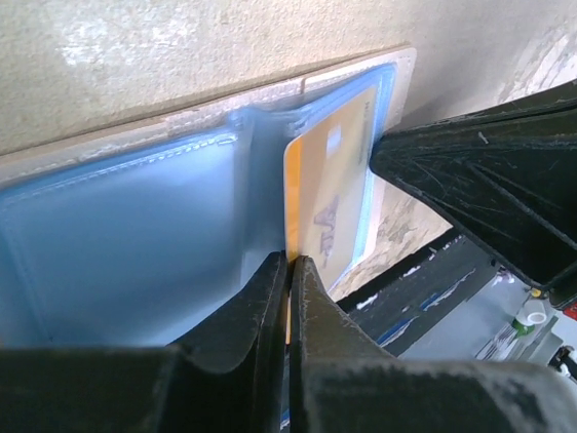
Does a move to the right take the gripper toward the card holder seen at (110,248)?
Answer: no
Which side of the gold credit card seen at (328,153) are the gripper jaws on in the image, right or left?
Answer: left
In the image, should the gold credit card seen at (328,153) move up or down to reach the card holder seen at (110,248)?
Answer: down
